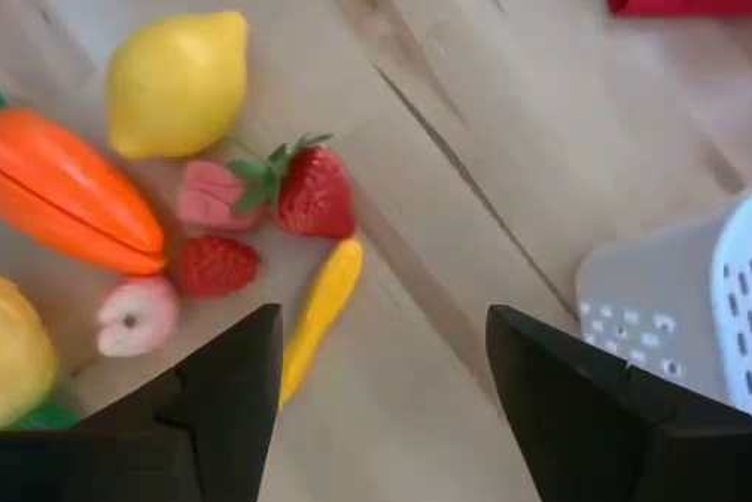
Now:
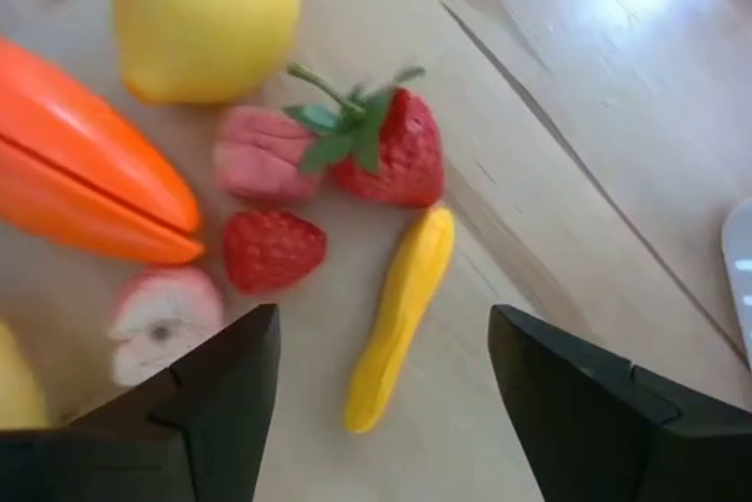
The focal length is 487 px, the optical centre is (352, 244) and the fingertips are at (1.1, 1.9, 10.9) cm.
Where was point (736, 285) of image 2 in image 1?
[582, 320]
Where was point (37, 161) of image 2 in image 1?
[56, 207]
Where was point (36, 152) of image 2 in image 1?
[55, 201]
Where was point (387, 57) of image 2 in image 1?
[327, 116]
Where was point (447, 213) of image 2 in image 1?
[357, 245]
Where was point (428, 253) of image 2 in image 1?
[338, 275]
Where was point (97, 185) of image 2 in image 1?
[93, 225]
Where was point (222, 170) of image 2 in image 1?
[181, 207]
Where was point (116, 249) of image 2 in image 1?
[104, 263]
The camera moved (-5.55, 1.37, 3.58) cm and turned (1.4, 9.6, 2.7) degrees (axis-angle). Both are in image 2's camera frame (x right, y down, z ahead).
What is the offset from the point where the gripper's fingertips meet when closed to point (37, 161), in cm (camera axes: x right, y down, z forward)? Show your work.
Same point in image 1: (56, 207)
Lens distortion: small
With the camera's turn undone = (56, 207) rotated by (-1.4, -9.6, -2.7) degrees = (-71, 233)
Disparity in x = -71 - 37 = -108 px
Pixels from centre = -71 - 352 = -423 px
Depth = (focal length * move right - pixels from centre * move ahead) / disparity = (487 * (-5.55) - (-423) * 3.58) / (-108) = (-2702.85 - (-1514.34)) / (-108) = -1188.51 / (-108) = 11.0 cm
Right of the camera = (x - centre x) * depth / focal length = (37 - 352) * 11.0 / 487 = -7.1 cm
Down from the camera = (y - centre y) * depth / focal length = (161 - 244) * 11.0 / 487 = -1.9 cm
Offset = (right, down, depth) - fingertips = (-7.1, -1.9, 11.0) - (1.1, 1.9, 10.9) = (-8.2, -3.8, 0.1) cm
Between the fingers? no
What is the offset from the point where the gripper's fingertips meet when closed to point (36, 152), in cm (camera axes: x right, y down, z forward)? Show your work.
Same point in image 1: (55, 201)
Lens distortion: small
With the camera's turn undone = (55, 201) rotated by (-1.4, -9.6, -2.7) degrees = (-72, 226)
Disparity in x = -72 - 36 = -108 px
Pixels from centre = -72 - 352 = -424 px
Depth = (focal length * move right - pixels from centre * move ahead) / disparity = (487 * (-5.55) - (-424) * 3.58) / (-108) = (-2702.85 - (-1517.92)) / (-108) = -1184.93 / (-108) = 11.0 cm
Right of the camera = (x - centre x) * depth / focal length = (36 - 352) * 11.0 / 487 = -7.1 cm
Down from the camera = (y - centre y) * depth / focal length = (152 - 244) * 11.0 / 487 = -2.1 cm
Offset = (right, down, depth) - fingertips = (-7.1, -2.1, 11.0) - (1.1, 1.9, 10.9) = (-8.2, -4.0, 0.1) cm
Between the fingers? no
